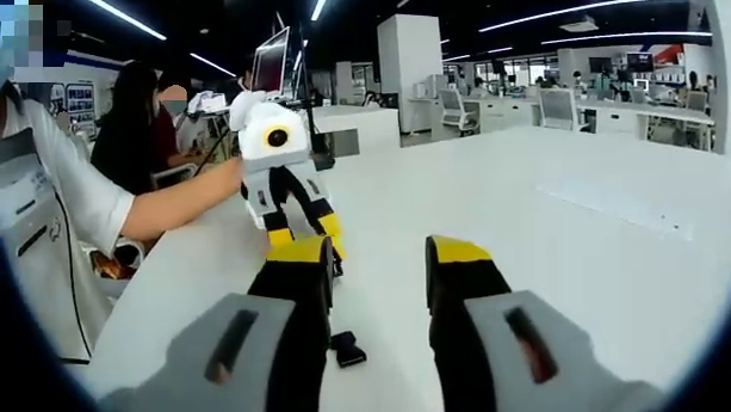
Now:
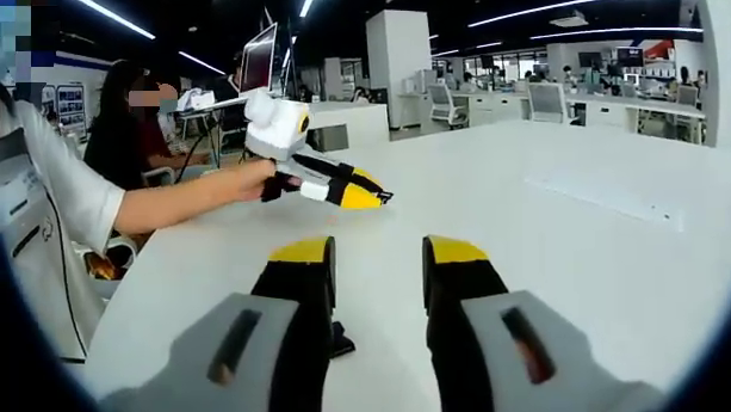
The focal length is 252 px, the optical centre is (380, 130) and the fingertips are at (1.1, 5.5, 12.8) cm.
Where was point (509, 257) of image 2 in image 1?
[519, 263]
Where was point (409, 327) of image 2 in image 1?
[414, 333]
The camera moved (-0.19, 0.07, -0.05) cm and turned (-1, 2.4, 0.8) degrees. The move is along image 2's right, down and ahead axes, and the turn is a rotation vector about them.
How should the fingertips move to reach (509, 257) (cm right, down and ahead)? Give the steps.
In image 1: (519, 263)
Lens distortion: too large to triangulate
Estimated depth ≈ 19.6 cm
Right of the camera ≈ 12.4 cm
Down from the camera ≈ 12.2 cm
From the fingertips = (right, down, depth) - fingertips = (12.4, 12.2, 19.6) - (1.1, 5.5, 12.8) = (11.3, 6.7, 6.8) cm
If I closed now, would that point be between the fingertips? no
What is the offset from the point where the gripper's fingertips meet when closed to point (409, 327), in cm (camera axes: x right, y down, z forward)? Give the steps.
In image 1: (414, 333)
Lens distortion: too large to triangulate
Estimated depth ≈ 13.7 cm
Right of the camera ≈ 2.1 cm
Down from the camera ≈ 14.0 cm
From the fingertips = (right, down, depth) - fingertips = (2.1, 14.0, 13.7) - (1.1, 5.5, 12.8) = (1.0, 8.5, 0.9) cm
If I closed now, would that point be between the fingertips? no
